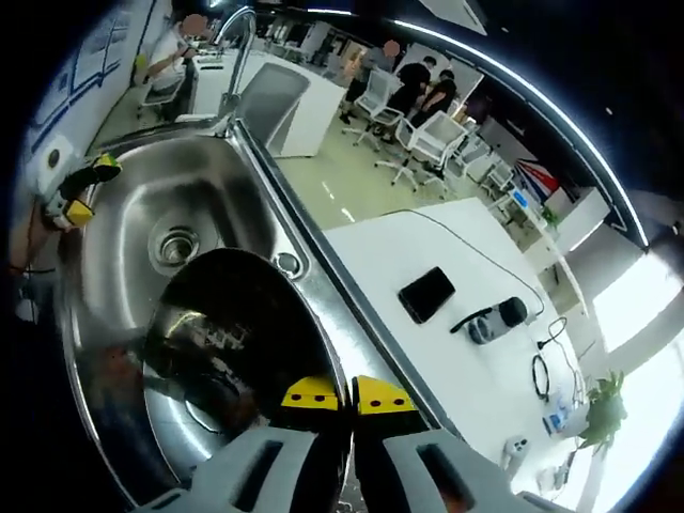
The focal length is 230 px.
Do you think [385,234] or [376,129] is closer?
[385,234]

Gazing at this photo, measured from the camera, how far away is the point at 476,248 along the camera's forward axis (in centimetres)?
68.9

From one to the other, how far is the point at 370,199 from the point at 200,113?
1580 mm

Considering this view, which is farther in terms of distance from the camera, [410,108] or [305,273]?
[410,108]

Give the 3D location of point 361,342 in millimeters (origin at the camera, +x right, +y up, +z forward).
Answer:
(12, -100, 276)

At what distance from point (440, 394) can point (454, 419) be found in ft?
0.198

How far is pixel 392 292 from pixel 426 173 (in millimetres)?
2892

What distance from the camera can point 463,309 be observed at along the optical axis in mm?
474

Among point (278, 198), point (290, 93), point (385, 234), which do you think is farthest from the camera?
point (290, 93)

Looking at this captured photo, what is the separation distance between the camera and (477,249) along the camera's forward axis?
2.269 ft

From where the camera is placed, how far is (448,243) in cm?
60.9

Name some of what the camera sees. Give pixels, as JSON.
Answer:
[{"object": "sink", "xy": [139, 214]}]

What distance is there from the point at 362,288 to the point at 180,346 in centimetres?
29.2

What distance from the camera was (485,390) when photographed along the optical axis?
0.365 metres

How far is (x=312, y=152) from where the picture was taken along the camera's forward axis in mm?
1942

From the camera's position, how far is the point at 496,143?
12.429 ft

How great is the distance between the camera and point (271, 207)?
1.132 ft

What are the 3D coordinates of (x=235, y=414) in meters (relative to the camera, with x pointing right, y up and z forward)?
(-0.087, -0.112, 0.124)
